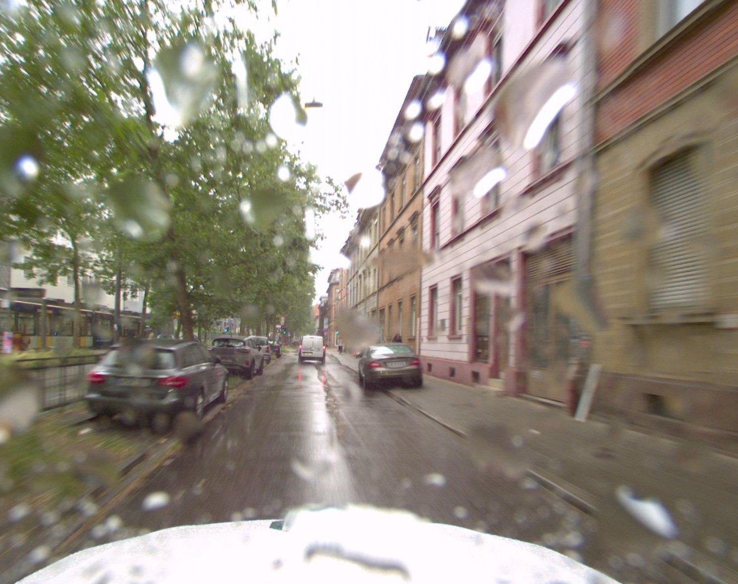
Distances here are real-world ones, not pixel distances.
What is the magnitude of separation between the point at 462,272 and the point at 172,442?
11.3m

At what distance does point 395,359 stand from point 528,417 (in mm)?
5773

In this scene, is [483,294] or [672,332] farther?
[483,294]

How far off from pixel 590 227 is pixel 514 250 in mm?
3120

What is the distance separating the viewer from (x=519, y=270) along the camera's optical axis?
11.9 meters

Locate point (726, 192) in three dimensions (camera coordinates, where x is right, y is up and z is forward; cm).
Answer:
(416, 112, 648)

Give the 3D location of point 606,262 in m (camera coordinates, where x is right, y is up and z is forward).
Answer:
(3.83, 0.44, 8.63)

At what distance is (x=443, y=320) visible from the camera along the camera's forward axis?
17471mm

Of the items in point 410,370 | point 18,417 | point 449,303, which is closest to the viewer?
point 18,417

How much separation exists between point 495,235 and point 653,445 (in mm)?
7705

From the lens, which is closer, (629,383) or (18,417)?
(18,417)

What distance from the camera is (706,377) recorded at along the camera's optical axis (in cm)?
651

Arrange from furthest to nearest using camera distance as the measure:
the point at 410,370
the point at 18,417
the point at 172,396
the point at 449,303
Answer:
the point at 449,303 > the point at 410,370 > the point at 172,396 > the point at 18,417

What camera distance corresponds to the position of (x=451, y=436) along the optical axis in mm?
7600

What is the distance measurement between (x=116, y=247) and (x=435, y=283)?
724 inches

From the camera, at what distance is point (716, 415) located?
6.27 meters

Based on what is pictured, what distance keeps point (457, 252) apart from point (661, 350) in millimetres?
9481

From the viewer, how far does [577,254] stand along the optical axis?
933cm

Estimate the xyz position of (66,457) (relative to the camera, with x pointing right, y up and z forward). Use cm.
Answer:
(-349, -187, 493)

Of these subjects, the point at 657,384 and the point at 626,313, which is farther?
the point at 626,313

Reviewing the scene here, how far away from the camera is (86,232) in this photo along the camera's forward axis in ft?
19.8

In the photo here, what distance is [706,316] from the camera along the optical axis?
254 inches

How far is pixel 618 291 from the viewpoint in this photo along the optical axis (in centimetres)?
831
